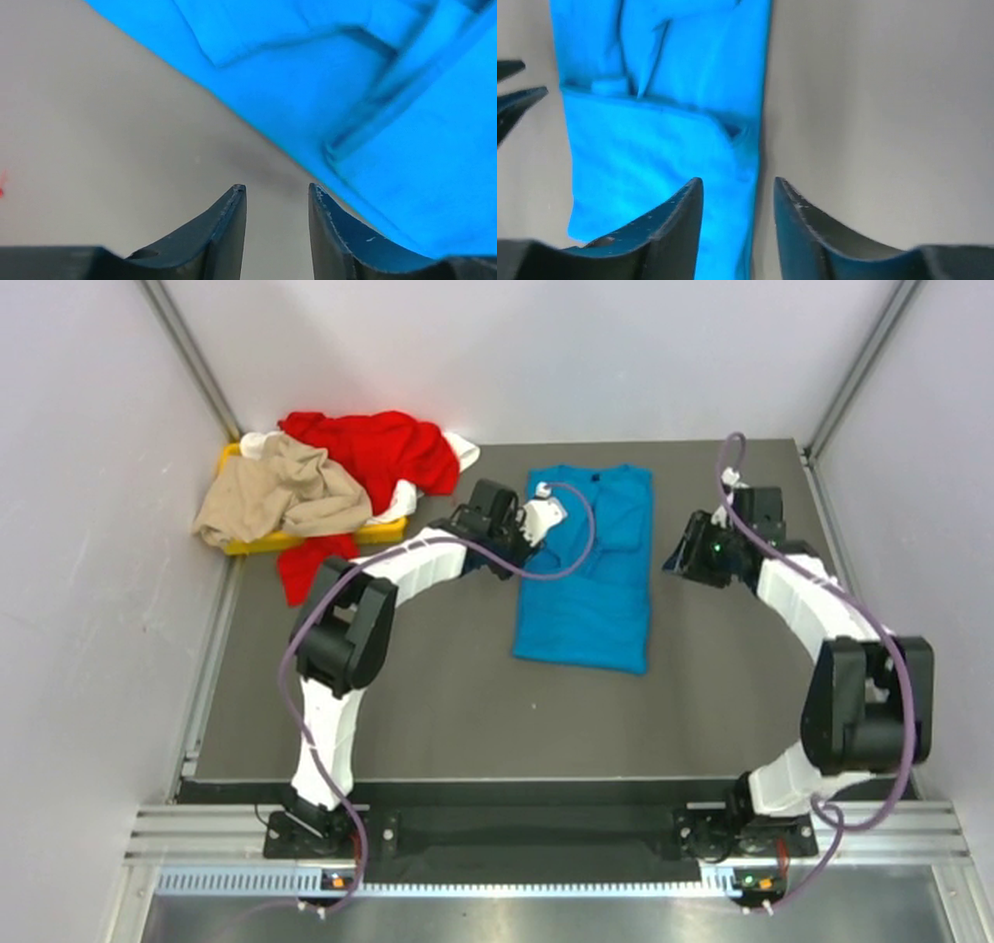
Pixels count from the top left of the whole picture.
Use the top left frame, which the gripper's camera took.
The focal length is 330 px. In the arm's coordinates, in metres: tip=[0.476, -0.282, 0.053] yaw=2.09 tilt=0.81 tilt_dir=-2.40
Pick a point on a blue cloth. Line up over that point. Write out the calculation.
Blue cloth: pixel (404, 73)
Where the gripper would land: (287, 182)
Error right in the picture: about 0.055 m
Error up in the picture: about 0.052 m
Picture right, in the arm's axes = (cos(yaw), sin(yaw)) = (cos(2.09), sin(2.09)) = (-0.496, 0.868)
Picture up, in the arm's axes = (-sin(yaw), cos(yaw)) = (-0.868, -0.496)
Move = error right * picture right + error up * picture up = 0.055 * (-0.496, 0.868) + 0.052 * (-0.868, -0.496) = (-0.072, 0.022) m
Goal = tip + move = (0.476, -0.282) + (-0.072, 0.022) = (0.404, -0.260) m
Distance to move = sqrt((-0.072)^2 + 0.022^2) = 0.075 m
Lined up already (within 0.02 m)? 0.075 >= 0.02, so no
